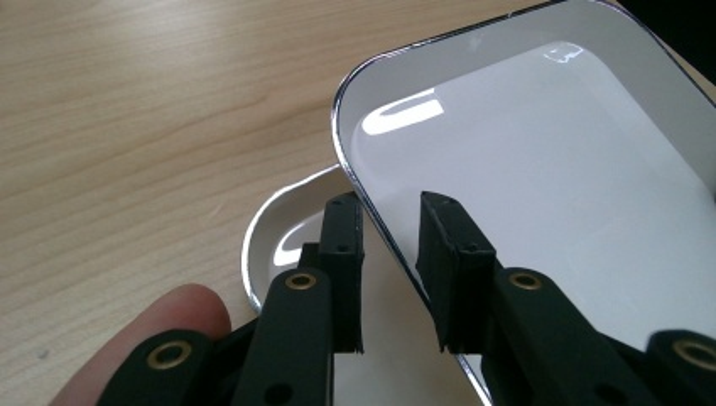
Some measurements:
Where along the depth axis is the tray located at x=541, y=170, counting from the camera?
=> 0.162 m
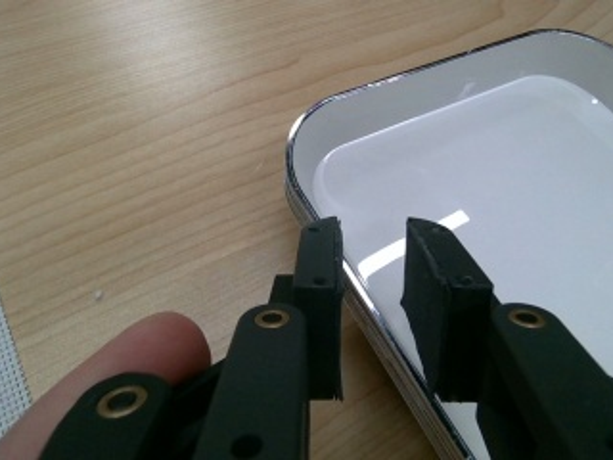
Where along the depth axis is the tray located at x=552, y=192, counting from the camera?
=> 0.153 m
